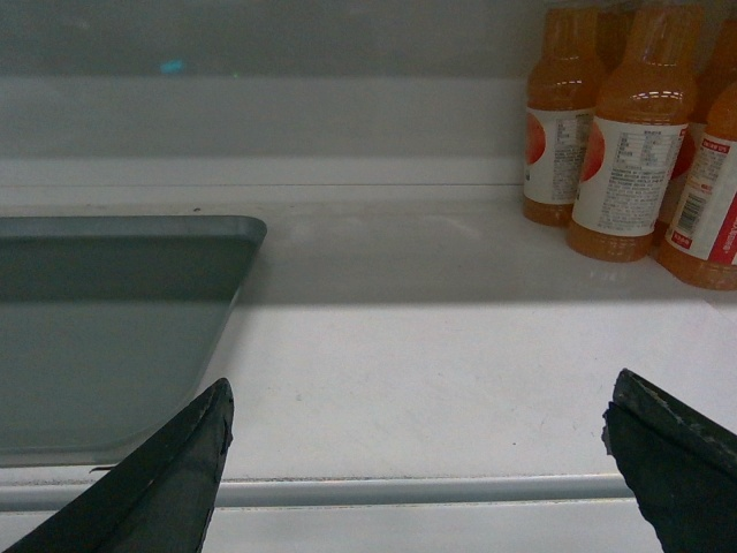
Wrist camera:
1. Given 10 cm, is pixel 190,423 nearer the camera than that?
Yes.
2. How much distance separates the camera from pixel 253,210, in centimeters? Leave out the unit.
47.4
3. Compare the depth of pixel 688,135 and pixel 510,432. Which is farther?
pixel 688,135
4. Which is the far one, pixel 546,333 or pixel 553,48?
pixel 553,48
